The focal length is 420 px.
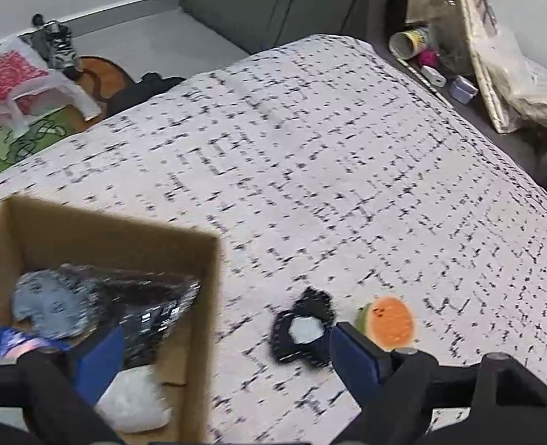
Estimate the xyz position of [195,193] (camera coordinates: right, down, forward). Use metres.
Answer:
(-0.075, -0.028, 0.404)

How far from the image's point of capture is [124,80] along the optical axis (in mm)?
1163

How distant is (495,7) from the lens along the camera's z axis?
0.902 metres

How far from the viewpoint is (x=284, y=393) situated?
309 millimetres

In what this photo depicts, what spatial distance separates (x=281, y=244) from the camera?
0.393 m

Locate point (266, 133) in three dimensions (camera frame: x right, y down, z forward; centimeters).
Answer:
(-0.7, -10.2, 48.3)

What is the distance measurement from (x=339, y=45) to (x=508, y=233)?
0.411 metres

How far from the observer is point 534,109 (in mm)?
730

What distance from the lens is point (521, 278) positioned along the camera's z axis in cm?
46.7

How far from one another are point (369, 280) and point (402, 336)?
0.073 meters

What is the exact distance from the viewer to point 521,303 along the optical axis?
1.435 ft

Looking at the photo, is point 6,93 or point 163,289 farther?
point 6,93

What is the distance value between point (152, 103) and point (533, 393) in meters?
0.460

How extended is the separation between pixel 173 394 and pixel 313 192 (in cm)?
25.3

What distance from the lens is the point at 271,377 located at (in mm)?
315

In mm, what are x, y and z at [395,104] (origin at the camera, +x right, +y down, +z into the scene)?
(189, -180, 614)

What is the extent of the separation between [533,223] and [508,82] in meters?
0.358

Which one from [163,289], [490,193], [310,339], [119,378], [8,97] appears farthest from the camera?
[8,97]

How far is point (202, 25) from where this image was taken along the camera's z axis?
1.526 metres

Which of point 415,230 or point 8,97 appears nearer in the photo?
point 415,230

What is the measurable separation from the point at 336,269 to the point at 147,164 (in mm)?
209

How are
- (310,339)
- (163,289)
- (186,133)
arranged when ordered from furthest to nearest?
(186,133) → (310,339) → (163,289)

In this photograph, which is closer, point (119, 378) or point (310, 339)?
point (119, 378)
